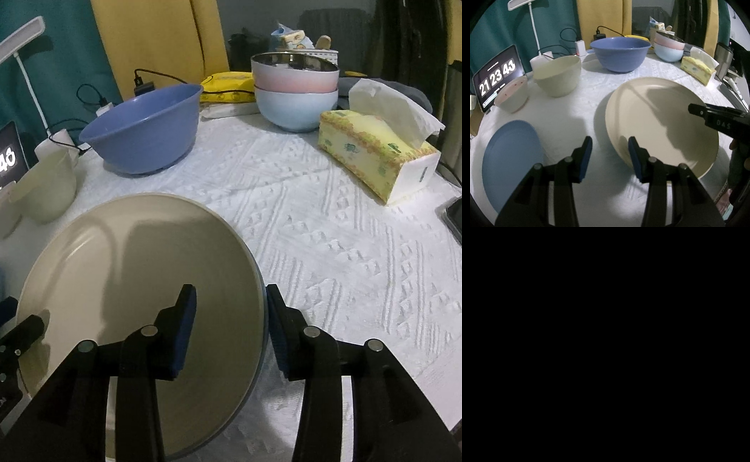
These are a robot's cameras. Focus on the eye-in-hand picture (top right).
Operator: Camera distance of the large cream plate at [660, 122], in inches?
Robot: 6.1 inches
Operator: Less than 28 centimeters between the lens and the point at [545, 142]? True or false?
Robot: true
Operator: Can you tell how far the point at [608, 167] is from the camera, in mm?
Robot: 127 millimeters
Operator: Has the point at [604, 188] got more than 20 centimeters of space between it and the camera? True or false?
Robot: false
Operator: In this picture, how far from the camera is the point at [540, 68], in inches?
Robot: 8.5 inches
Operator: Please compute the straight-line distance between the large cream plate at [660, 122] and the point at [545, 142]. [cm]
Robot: 19.1 centimeters
